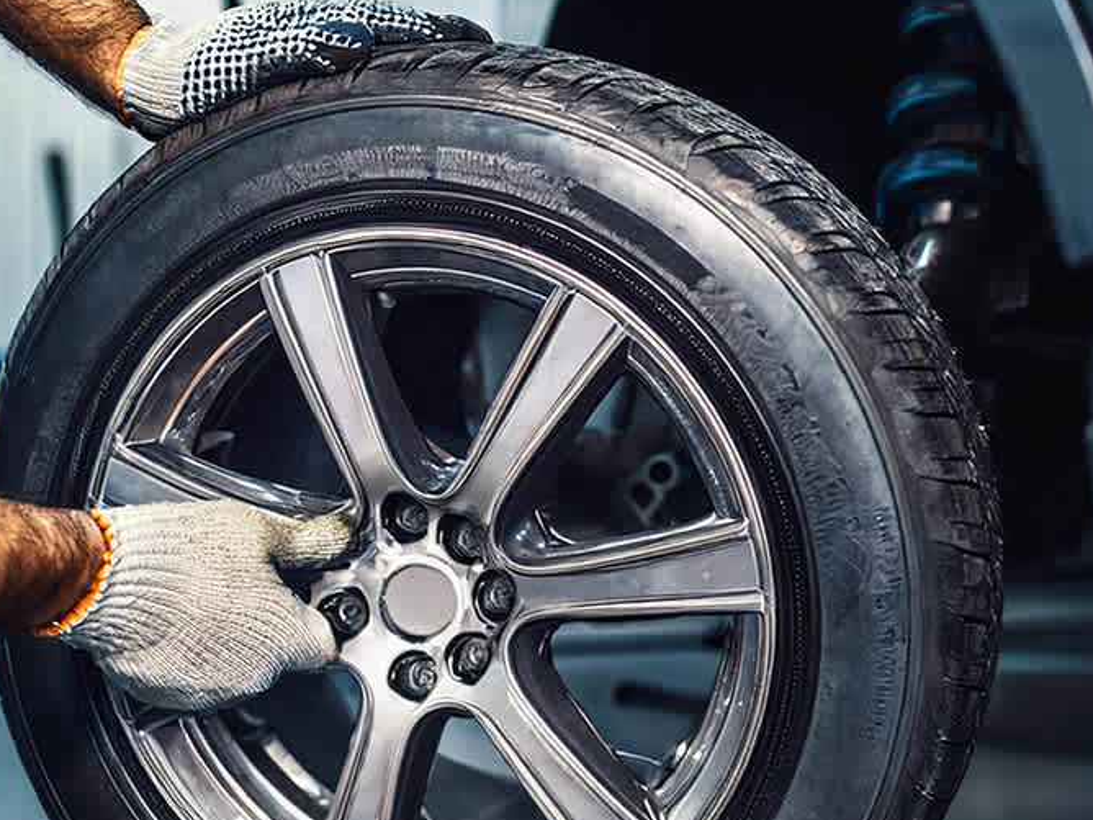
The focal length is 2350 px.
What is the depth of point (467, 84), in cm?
144.7
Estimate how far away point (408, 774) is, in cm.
149.9
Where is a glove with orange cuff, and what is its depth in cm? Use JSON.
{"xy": [203, 601], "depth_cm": 145.6}
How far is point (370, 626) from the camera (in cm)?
151.7
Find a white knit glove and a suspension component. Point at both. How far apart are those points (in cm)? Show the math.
White knit glove: at (260, 53), depth ~ 151.3 cm
Suspension component: at (951, 154), depth ~ 183.5 cm
Difference in the image plane ~ 52.2 cm
Depth difference = 183.5 - 151.3 = 32.2 cm
Distance = sqrt(difference in the image plane**2 + depth difference**2) = sqrt(52.2**2 + 32.2**2) = 61.3 cm
